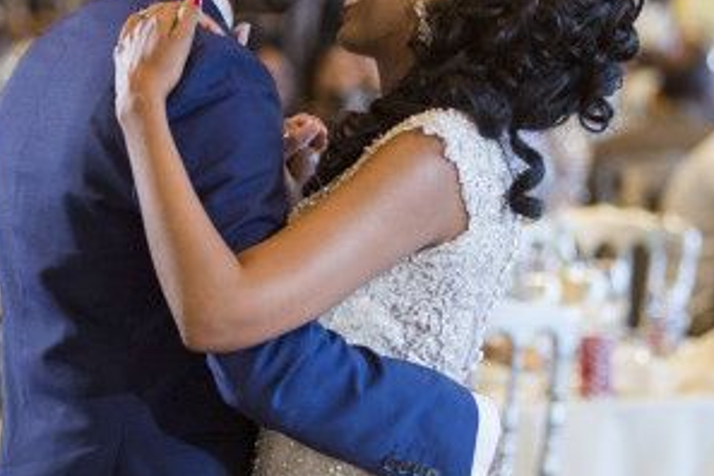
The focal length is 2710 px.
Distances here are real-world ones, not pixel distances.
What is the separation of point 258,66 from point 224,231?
147 mm

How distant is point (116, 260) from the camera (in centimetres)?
230

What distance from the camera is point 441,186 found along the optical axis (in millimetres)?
2374

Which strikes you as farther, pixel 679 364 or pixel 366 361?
pixel 679 364

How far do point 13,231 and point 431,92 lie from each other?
0.39m

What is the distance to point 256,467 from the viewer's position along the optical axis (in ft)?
7.90

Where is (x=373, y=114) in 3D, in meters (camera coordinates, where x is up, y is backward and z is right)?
(0.11, -2.46, 0.02)

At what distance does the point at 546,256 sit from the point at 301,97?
14.2 ft

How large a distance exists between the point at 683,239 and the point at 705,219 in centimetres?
202

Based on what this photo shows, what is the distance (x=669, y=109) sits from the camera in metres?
10.2

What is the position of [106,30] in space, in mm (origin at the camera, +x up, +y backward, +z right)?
(178, -2327, -214)

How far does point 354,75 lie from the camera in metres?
8.84

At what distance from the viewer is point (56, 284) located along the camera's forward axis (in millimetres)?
2320

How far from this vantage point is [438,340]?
243 cm

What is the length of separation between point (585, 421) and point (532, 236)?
1.34m

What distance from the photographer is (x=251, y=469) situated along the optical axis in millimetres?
2415

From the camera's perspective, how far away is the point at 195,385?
232 cm

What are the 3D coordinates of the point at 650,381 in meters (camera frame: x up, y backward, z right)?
(-0.26, -5.01, 0.54)

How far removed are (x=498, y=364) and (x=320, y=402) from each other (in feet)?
9.43

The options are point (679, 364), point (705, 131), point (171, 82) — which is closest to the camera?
point (171, 82)

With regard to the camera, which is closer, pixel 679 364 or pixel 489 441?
pixel 489 441

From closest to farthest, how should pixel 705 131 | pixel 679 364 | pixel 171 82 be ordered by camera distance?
pixel 171 82, pixel 679 364, pixel 705 131
